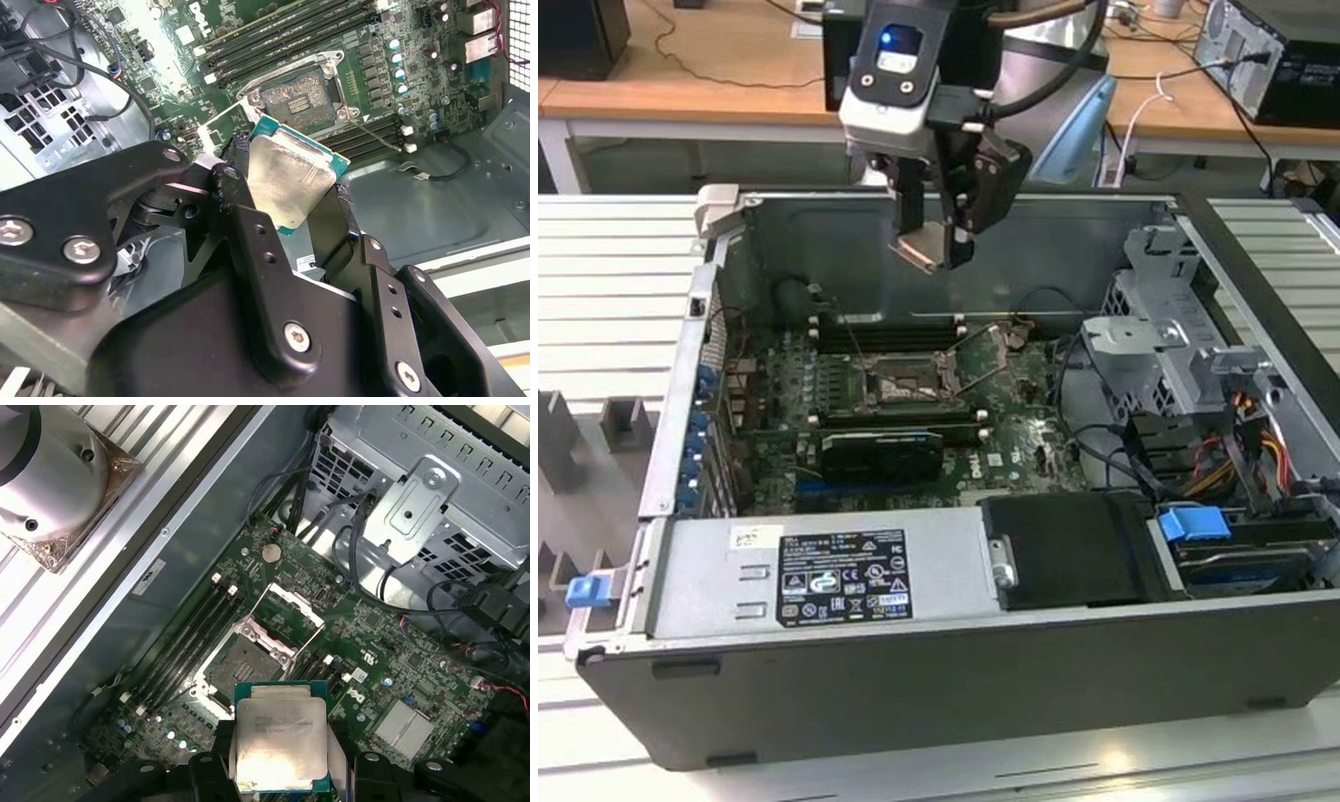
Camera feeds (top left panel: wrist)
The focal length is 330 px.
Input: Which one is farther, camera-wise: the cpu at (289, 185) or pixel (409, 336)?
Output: The cpu at (289, 185), I'd say.
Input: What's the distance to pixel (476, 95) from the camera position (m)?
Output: Estimated at 0.285 m.
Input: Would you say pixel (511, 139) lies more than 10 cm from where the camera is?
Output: Yep.
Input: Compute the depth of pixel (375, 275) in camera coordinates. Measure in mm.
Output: Around 96 mm.
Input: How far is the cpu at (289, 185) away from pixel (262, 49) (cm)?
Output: It's about 18.2 cm.
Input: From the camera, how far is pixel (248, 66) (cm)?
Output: 29.0 cm or so.
